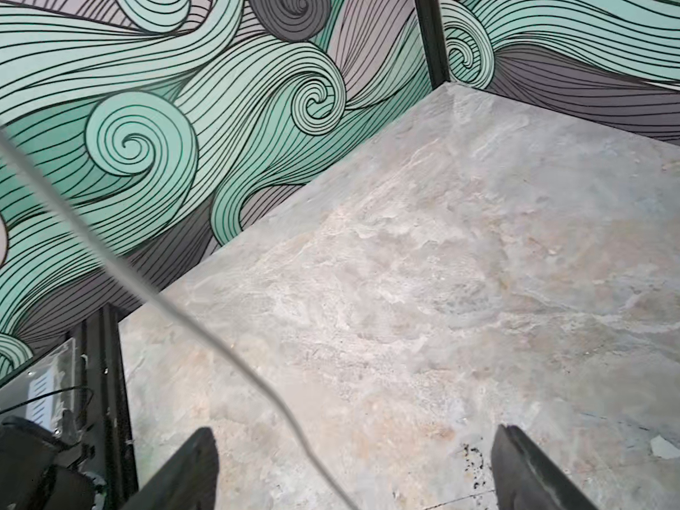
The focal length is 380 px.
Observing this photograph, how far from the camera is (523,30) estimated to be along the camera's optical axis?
553 mm

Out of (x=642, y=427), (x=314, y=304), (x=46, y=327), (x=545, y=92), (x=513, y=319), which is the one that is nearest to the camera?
(x=642, y=427)

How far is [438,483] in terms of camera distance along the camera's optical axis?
326 mm

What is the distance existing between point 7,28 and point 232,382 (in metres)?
0.47

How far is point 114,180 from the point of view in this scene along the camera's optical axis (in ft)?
1.89

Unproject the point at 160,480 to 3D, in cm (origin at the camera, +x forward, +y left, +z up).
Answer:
(7.8, 3.5, -4.1)

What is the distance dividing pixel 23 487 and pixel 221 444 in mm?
162

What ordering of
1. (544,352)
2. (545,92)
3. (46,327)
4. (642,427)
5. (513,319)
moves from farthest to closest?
(46,327) → (545,92) → (513,319) → (544,352) → (642,427)

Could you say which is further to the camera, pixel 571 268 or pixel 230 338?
pixel 230 338

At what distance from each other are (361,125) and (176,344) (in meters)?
0.49

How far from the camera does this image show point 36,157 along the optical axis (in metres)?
0.52

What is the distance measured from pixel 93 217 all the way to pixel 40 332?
0.20 metres

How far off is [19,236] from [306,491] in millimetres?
517

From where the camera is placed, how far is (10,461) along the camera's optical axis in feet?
1.09

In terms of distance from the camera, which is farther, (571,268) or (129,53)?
(129,53)

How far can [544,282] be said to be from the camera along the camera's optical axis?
15.63 inches

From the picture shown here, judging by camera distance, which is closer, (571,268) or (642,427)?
(642,427)

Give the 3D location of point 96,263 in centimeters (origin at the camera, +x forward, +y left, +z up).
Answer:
(62.1, 38.7, -1.0)

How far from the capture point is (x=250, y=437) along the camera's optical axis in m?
0.42

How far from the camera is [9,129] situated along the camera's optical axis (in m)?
0.49

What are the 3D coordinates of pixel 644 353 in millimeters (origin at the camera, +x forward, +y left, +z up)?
(324, -265, -80)

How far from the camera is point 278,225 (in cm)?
63.1

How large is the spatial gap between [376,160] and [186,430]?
1.502ft
